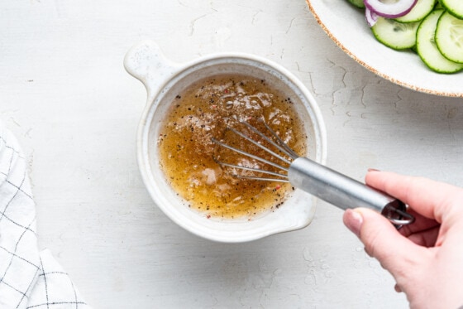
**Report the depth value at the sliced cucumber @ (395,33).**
About 64.0 cm from the camera.

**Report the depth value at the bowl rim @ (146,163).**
About 60.3 cm from the camera.

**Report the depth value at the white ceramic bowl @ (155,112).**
About 60.3 cm from the camera.

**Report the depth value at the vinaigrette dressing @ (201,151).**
About 62.9 cm from the camera.

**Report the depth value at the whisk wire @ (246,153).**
About 61.3 cm from the camera.

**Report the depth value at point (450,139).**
About 66.7 cm from the camera.

